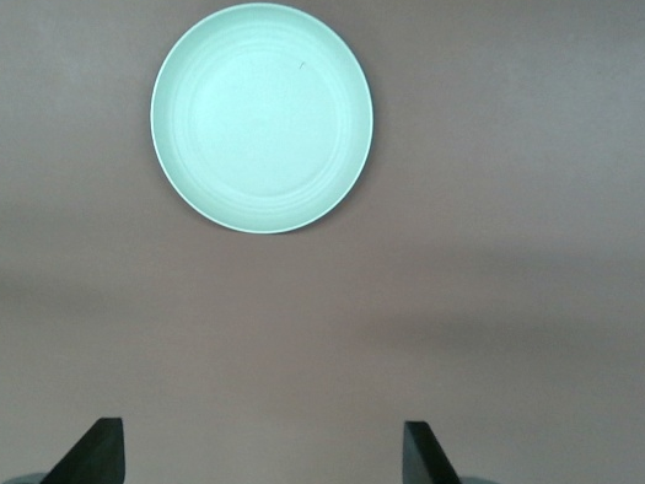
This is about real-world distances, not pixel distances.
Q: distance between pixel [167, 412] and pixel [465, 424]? 14.5 inches
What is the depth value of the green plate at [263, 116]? 19.8 inches
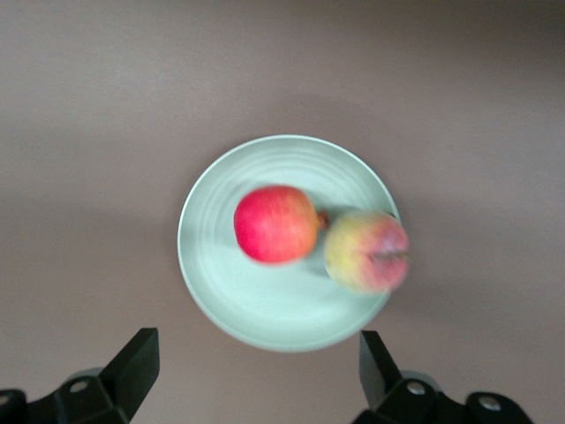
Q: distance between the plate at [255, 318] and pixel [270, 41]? 11.3 inches
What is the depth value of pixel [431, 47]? 12.8 inches
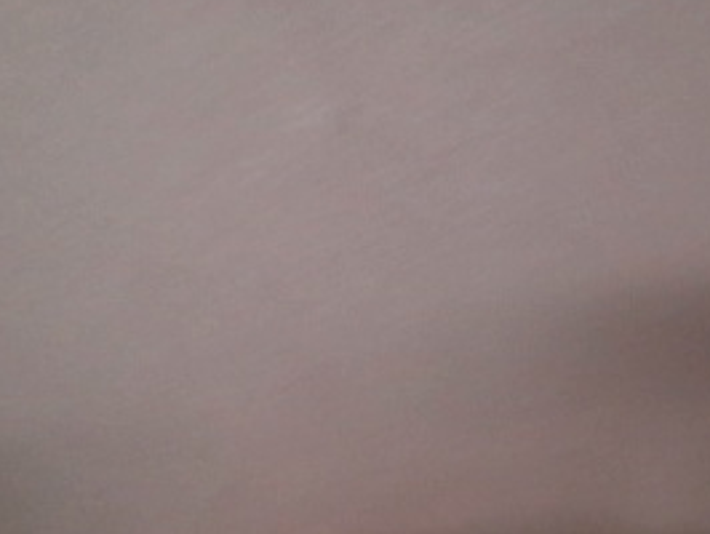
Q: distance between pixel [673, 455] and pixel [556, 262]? 2.0 inches
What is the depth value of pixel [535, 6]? 9.1 inches
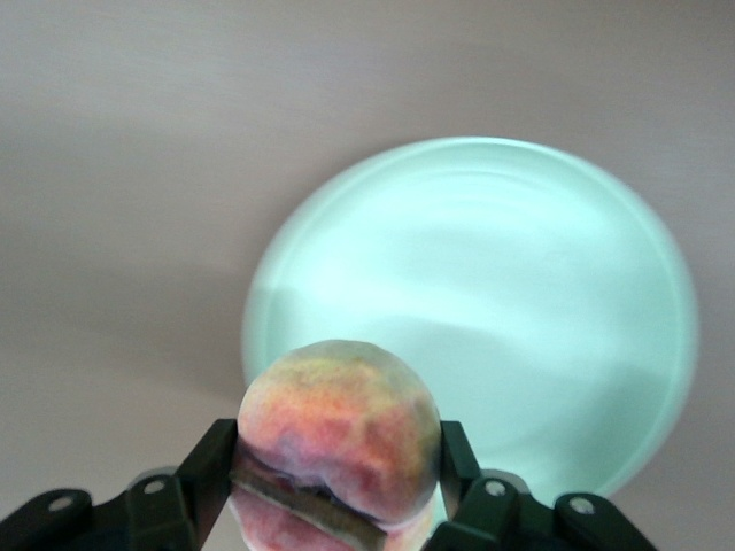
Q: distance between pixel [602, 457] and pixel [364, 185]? 8.1 inches
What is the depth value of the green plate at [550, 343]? 9.9 inches
